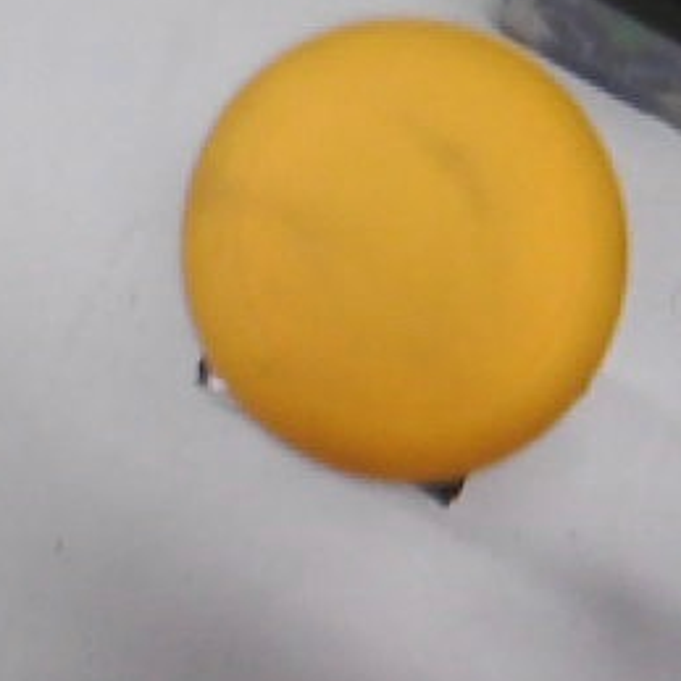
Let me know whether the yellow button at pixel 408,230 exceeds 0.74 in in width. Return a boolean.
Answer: true
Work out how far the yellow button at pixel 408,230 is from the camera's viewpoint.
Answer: Roughly 0.107 m from the viewpoint.
